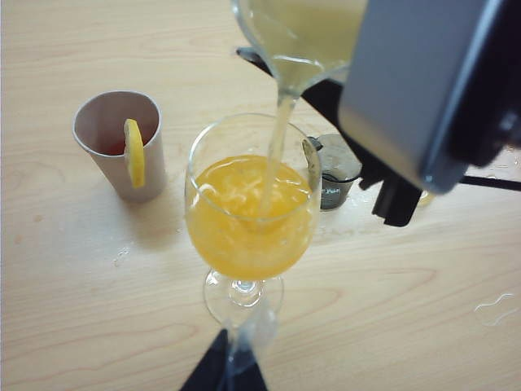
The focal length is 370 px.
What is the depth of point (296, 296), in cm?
34.5
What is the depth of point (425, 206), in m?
0.409
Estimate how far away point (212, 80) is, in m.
0.482
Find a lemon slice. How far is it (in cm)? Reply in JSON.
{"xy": [134, 154], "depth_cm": 27.1}
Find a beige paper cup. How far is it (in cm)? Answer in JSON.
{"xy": [98, 124], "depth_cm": 34.4}
